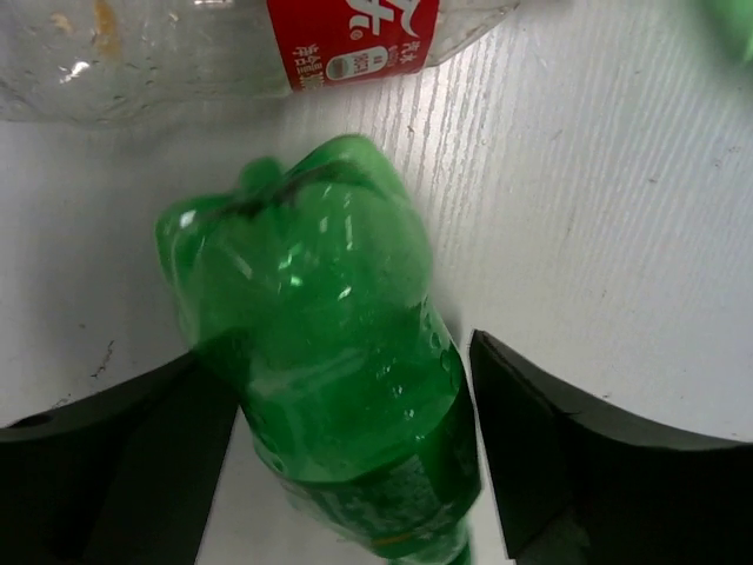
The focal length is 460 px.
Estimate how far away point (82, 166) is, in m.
0.131
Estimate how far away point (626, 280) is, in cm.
16.4
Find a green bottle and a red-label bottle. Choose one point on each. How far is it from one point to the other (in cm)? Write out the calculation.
Green bottle: at (318, 306), depth ≈ 9.4 cm
Red-label bottle: at (353, 35), depth ≈ 8.4 cm
Gap in the image plane ≈ 5.1 cm
Depth gap = 9.4 - 8.4 = 1.0 cm
Straight-line distance = √(gap in the image plane² + depth gap²) = √(5.1² + 1.0²) = 5.2 cm
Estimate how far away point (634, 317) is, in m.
0.169
